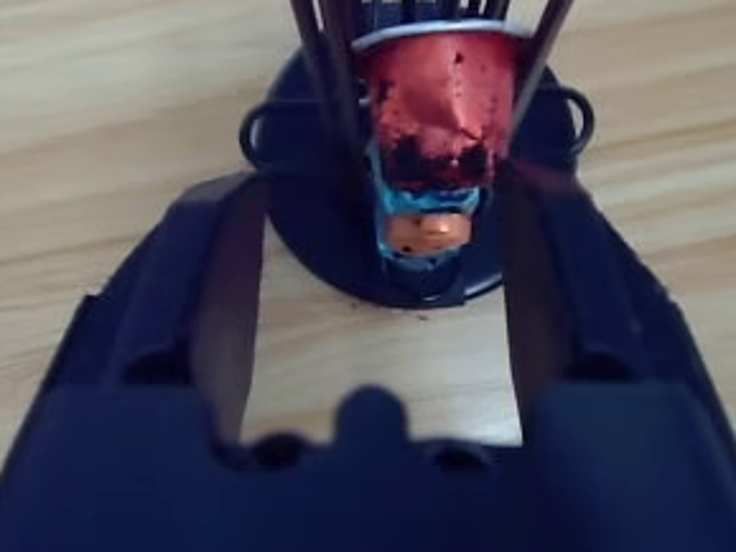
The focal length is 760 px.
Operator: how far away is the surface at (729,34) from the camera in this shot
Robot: around 267 mm
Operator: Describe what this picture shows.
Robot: A dark gripper reaches toward a round black holder with upright bars, which has a crumpled used capsule and other small items in it, on a light wooden surface.
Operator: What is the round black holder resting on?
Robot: A light wood-grain surface.
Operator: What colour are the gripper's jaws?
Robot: The gripper's jaws are a dark navy or black colour.
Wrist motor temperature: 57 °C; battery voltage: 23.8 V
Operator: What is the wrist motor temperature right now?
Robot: The wrist motor temperature is 57 °C.
